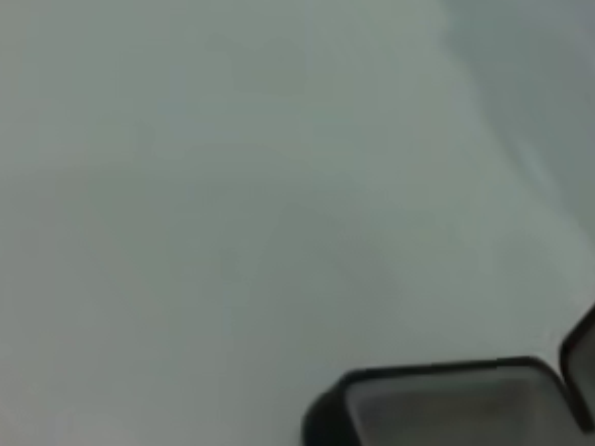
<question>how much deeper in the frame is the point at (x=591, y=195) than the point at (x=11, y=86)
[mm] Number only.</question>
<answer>116</answer>
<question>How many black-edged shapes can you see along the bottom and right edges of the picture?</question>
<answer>I can see two black-edged shapes.</answer>
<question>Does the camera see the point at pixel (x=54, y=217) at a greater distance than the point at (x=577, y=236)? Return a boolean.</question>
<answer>false</answer>
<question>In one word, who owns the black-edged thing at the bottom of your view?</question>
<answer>Unknown</answer>
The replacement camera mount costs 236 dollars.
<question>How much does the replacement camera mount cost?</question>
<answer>The replacement camera mount costs 236 dollars.</answer>
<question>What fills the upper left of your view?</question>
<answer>It is a smooth, pale grey surface, though I can't tell whether it's a tabletop or a wall.</answer>
